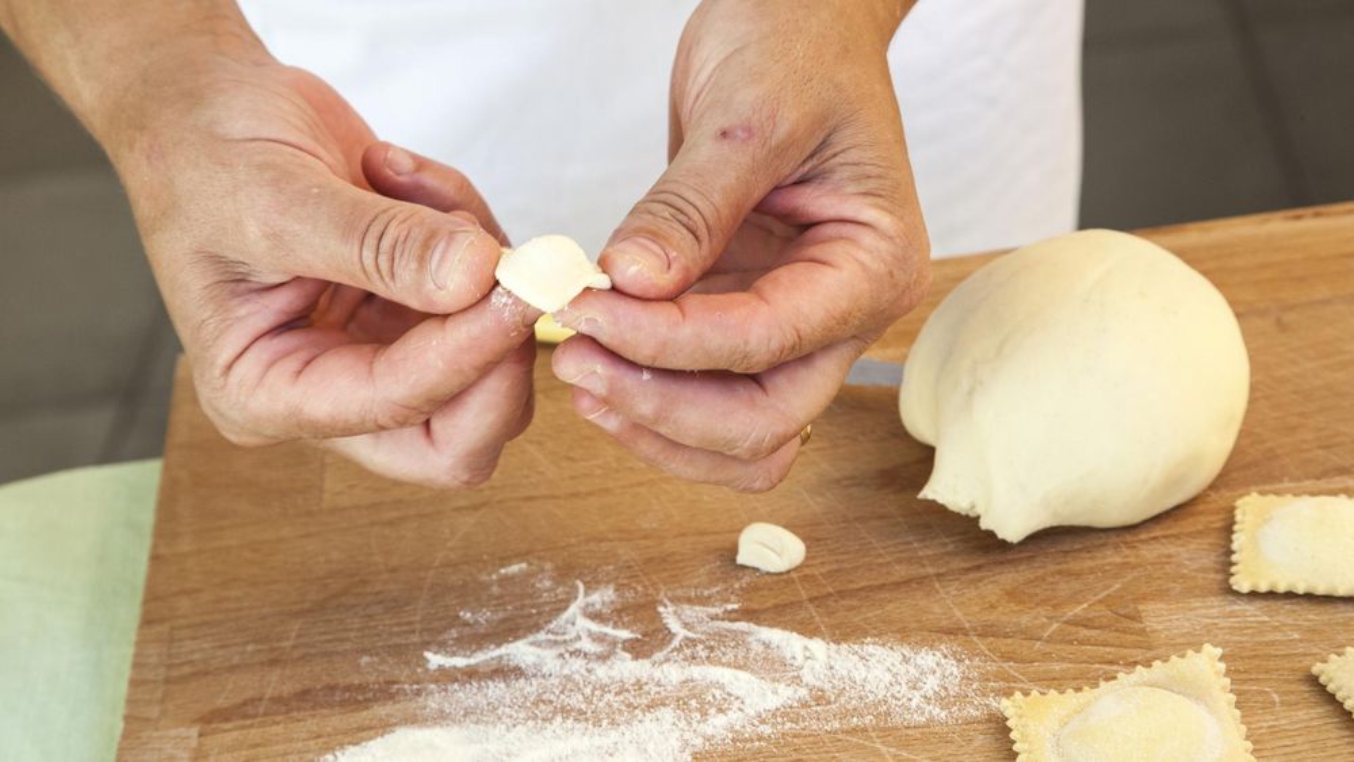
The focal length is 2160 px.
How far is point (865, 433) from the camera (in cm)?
71.0
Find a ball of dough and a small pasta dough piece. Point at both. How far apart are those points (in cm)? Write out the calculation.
Ball of dough: pixel (1075, 385), depth ≈ 64.6 cm
Small pasta dough piece: pixel (549, 272), depth ≈ 52.8 cm
Difference across the image ≈ 15.3 cm
Depth difference = 64.6 - 52.8 = 11.8 cm
Total distance = √(difference across the image² + depth difference²) = √(15.3² + 11.8²) = 19.3 cm
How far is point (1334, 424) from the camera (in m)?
0.687
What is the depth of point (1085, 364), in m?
0.647
